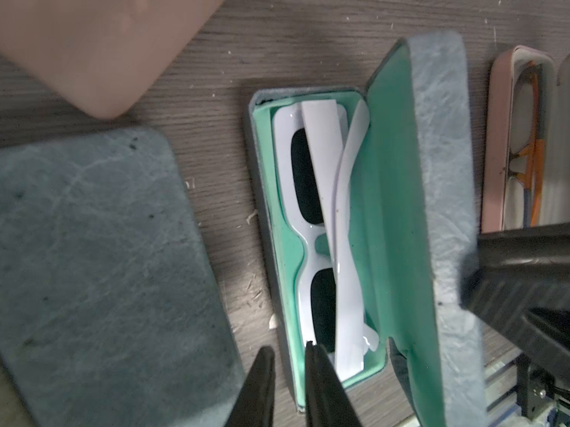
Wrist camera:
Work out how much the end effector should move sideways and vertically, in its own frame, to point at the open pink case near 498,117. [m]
right: 0.170 meters, up: 0.064 meters
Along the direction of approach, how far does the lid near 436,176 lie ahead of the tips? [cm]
2.1 centimeters
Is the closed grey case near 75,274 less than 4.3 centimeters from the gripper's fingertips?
no
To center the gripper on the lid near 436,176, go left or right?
right
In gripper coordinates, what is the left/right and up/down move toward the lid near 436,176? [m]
right: 0.051 meters, up: 0.061 meters
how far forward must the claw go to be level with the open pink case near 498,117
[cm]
15.3 centimeters
